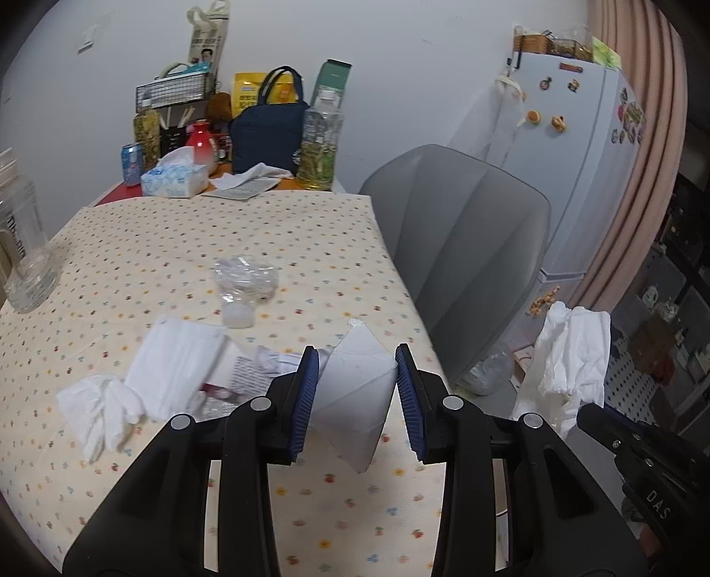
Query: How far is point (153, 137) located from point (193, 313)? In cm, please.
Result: Around 66.3 cm
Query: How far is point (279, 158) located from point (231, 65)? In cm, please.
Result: Around 50.1 cm
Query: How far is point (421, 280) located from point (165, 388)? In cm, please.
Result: Around 60.3 cm
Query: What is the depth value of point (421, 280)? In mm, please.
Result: Around 668 mm
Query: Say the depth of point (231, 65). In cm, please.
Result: Around 63.4 cm
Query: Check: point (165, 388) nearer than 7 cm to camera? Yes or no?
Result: No
